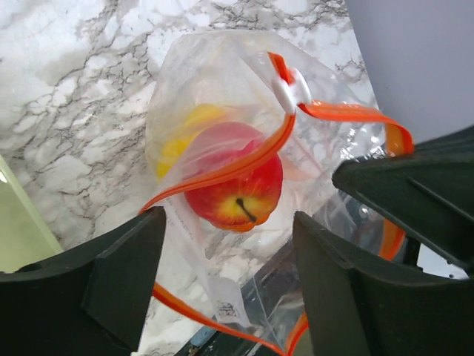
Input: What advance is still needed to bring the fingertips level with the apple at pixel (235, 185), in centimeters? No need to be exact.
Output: 4 centimeters in the pointing direction.
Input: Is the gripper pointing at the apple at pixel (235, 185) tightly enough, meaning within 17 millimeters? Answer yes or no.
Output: No
